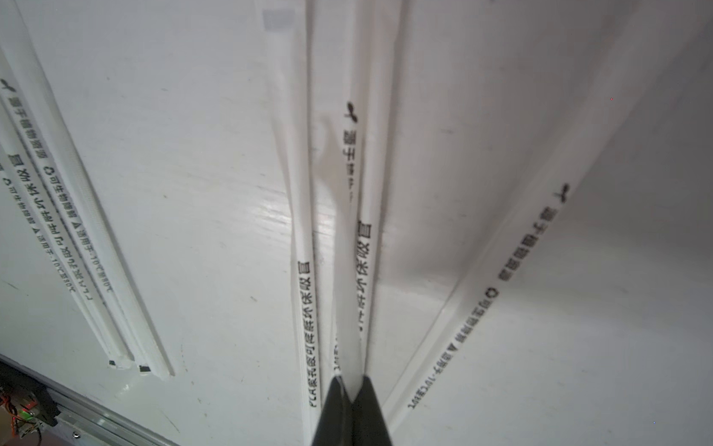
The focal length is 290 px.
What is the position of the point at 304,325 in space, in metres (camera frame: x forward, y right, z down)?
(0.141, -0.026, 0.048)

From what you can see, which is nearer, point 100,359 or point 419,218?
point 419,218

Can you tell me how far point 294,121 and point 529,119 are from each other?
72mm

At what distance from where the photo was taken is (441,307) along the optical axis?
0.114 meters

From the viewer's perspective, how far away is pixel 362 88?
0.291 feet

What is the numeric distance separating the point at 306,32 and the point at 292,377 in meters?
0.158

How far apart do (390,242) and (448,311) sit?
0.116 feet

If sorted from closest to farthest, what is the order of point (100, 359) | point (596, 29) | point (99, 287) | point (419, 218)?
point (596, 29) < point (419, 218) < point (99, 287) < point (100, 359)

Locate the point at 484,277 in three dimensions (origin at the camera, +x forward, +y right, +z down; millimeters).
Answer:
(104, 46, 18)

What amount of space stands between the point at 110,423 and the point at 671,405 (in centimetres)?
43.7

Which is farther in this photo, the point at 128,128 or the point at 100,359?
the point at 100,359

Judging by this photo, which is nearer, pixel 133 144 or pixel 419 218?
pixel 419 218

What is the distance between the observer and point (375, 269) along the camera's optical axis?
0.115 m

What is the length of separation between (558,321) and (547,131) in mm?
63

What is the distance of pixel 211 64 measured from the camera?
0.099 metres

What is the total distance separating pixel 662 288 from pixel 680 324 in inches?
0.56

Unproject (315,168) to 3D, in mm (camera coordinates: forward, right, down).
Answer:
(104, -15, -18)

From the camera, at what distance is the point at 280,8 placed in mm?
86

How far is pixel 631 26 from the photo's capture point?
0.069 m

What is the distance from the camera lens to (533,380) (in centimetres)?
11.7

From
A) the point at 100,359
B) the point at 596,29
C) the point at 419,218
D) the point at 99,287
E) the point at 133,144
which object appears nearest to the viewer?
the point at 596,29

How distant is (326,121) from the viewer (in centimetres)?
9.6

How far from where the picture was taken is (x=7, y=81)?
0.129 metres
